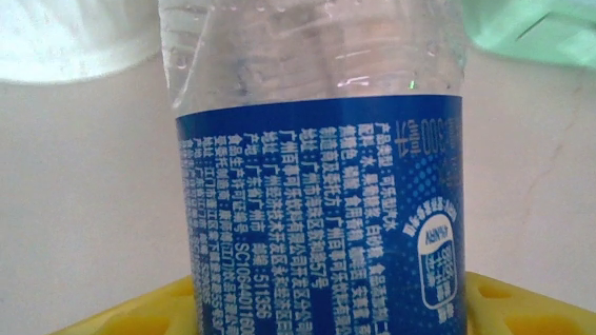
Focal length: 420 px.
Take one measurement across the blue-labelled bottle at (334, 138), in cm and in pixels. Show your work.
Real span ≈ 4.5 cm
Opposite edges: (179, 142), (460, 136)
Apparent span = √((460 - 179)² + (142 - 136)²) = 281 px
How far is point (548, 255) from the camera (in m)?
0.29
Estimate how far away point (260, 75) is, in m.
0.06
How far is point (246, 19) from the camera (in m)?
0.07
